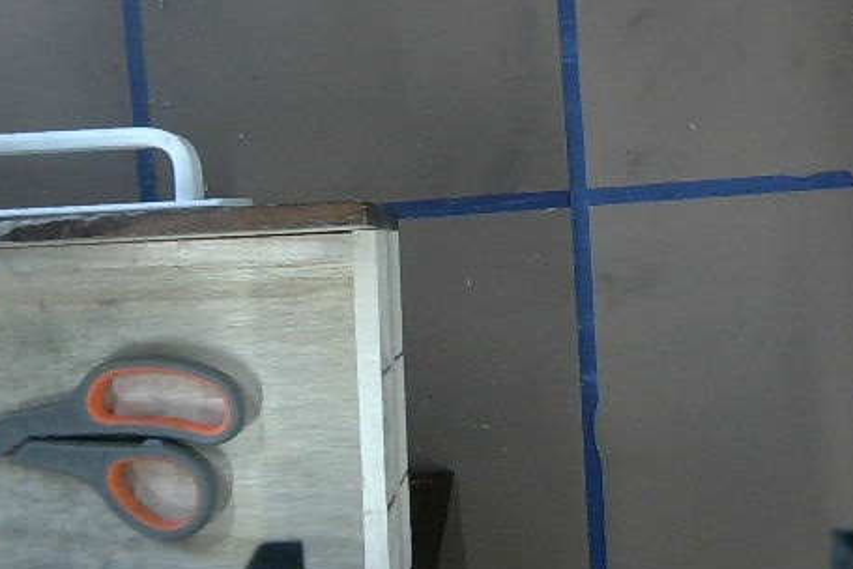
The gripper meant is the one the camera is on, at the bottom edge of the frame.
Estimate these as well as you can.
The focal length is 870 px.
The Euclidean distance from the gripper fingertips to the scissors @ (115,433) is 28 cm.
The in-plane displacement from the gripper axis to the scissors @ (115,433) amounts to 18 cm to the left and 5 cm down.
